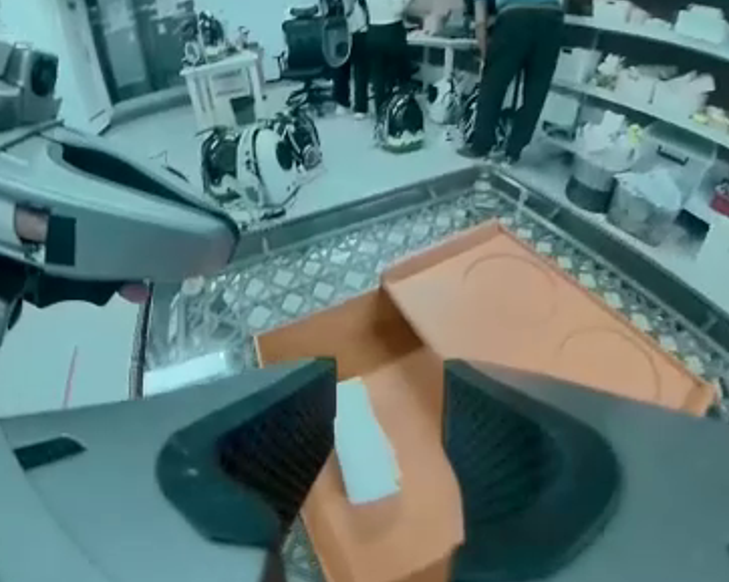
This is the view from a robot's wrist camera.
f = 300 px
Please tell me whether the spot at pixel (284,222) or the orange box at pixel (540,333) is farther from the camera.
A) the spot at pixel (284,222) B) the orange box at pixel (540,333)
A
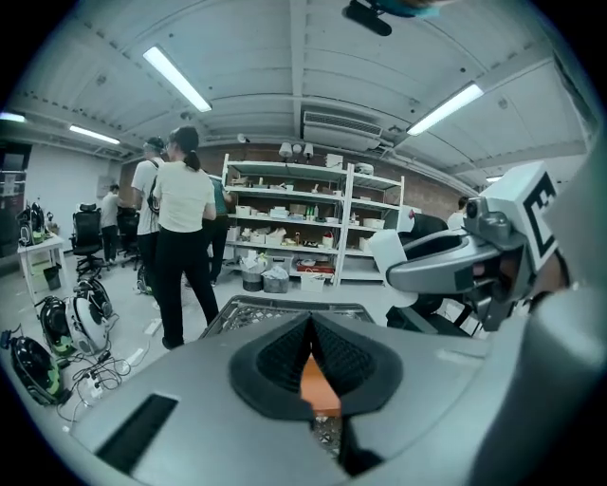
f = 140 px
Please tell me whether the spot at pixel (404,146) or the spot at pixel (216,279) is farther from the camera.
A) the spot at pixel (404,146) B) the spot at pixel (216,279)
A
